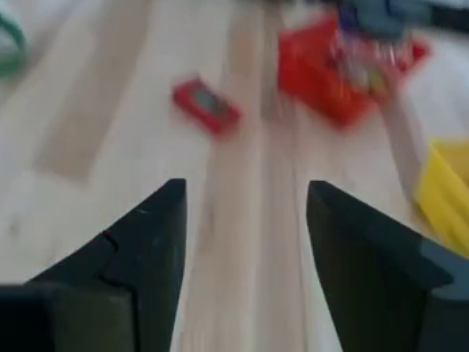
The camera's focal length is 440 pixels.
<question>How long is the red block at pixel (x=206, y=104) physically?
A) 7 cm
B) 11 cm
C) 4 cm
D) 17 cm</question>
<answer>A)</answer>
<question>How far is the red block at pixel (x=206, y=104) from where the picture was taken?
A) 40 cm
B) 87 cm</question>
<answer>A)</answer>
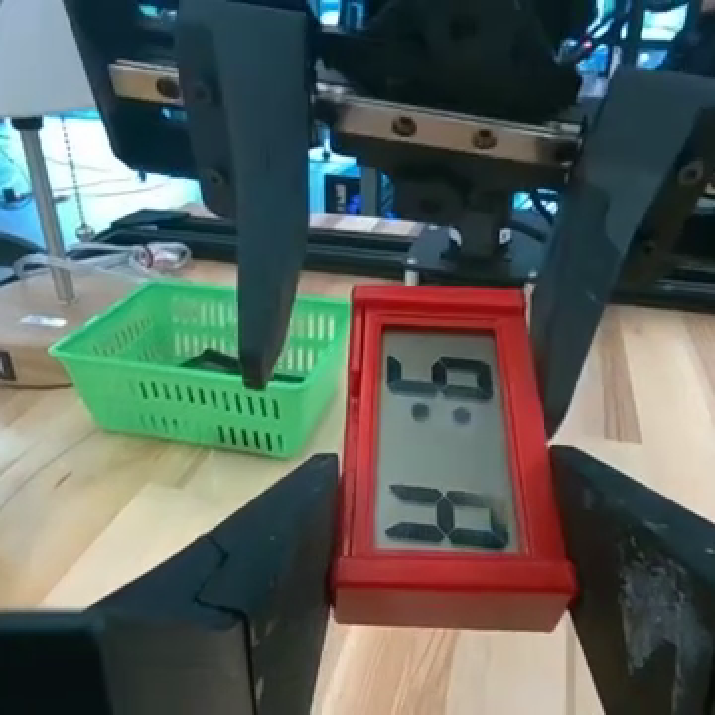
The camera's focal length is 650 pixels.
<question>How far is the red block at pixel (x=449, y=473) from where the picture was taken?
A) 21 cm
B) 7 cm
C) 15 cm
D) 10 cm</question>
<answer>D)</answer>
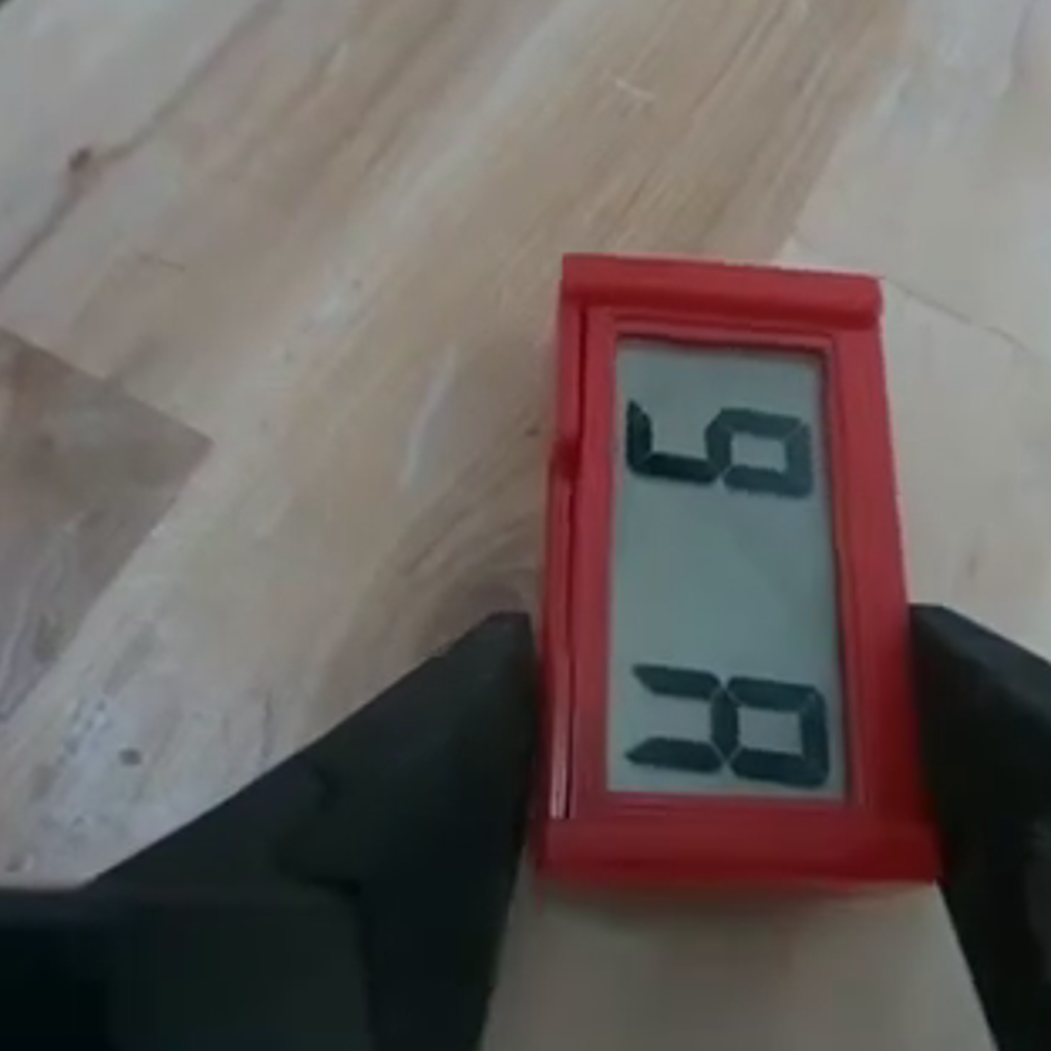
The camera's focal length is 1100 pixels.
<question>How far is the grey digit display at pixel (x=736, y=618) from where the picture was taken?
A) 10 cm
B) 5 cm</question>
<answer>A)</answer>
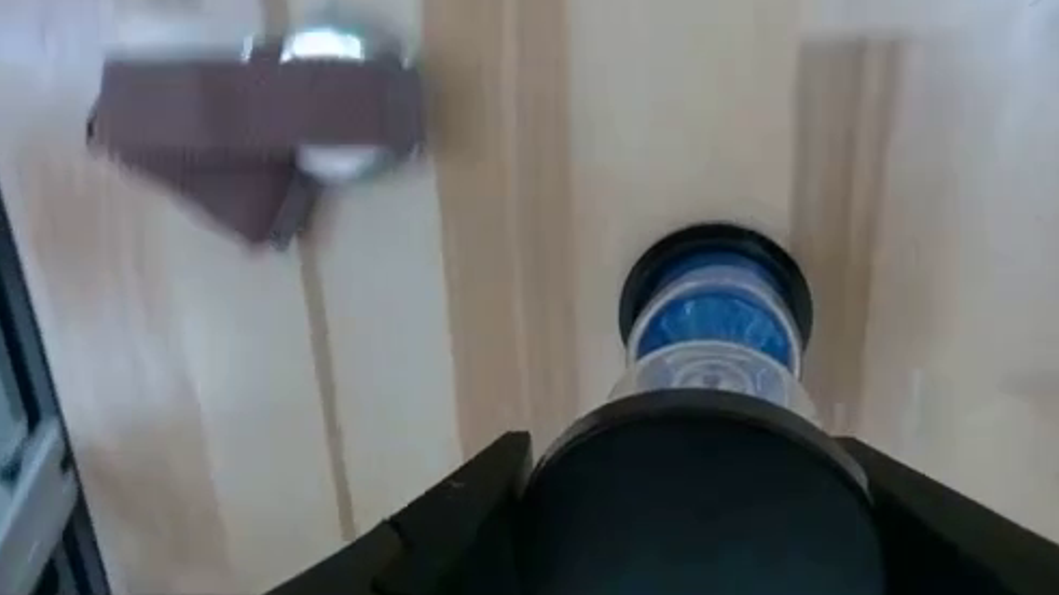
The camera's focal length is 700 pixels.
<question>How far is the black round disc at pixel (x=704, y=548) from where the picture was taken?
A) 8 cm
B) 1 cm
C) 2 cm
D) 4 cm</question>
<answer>A)</answer>
